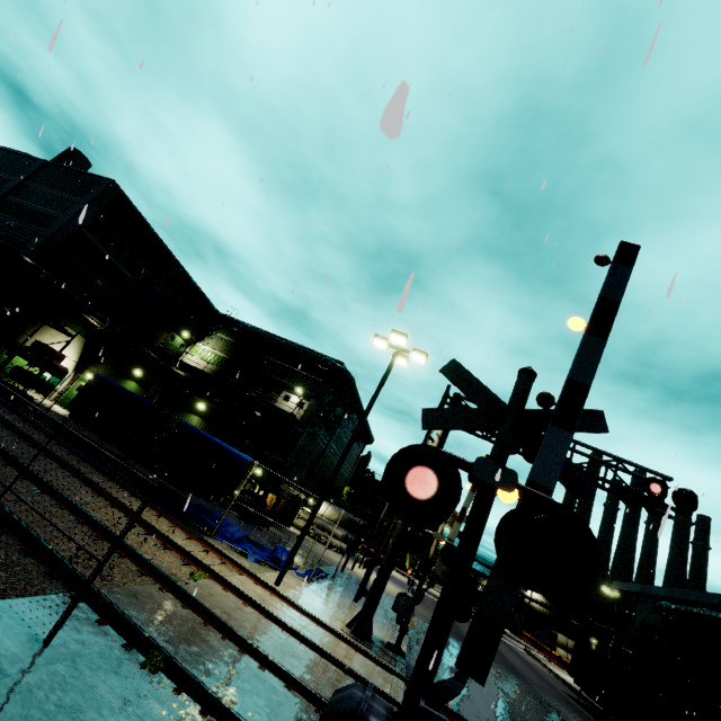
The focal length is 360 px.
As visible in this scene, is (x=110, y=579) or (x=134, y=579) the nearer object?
(x=110, y=579)

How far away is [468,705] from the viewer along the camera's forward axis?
38.3ft

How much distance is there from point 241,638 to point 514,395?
674 cm

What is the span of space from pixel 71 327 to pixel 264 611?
92.1ft

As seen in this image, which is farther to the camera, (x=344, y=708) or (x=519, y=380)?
(x=519, y=380)

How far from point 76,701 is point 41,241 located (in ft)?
95.4

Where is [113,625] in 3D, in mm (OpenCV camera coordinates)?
(-3582, 3844, 5223)

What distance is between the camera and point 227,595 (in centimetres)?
874

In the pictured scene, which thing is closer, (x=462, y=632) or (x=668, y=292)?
(x=668, y=292)

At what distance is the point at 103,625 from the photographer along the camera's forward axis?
16.8 feet

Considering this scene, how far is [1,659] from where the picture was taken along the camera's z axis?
3.74 m

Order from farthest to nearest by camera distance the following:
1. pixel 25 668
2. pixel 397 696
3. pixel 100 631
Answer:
pixel 397 696, pixel 100 631, pixel 25 668

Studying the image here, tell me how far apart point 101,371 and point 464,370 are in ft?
105

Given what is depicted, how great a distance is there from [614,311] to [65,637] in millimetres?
7919

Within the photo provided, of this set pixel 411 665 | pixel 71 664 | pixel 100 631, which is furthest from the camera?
pixel 411 665

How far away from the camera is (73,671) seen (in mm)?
4086

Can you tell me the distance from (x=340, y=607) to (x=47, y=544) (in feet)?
35.9

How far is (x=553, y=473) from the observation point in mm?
3598

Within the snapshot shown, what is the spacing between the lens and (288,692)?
6.11m

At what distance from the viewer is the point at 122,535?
4680 millimetres

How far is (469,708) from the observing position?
37.8 feet

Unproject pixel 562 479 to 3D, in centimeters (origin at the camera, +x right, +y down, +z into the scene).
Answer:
(208, 122, 371)

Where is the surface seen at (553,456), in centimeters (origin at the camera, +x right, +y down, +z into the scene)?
(197, 98, 367)
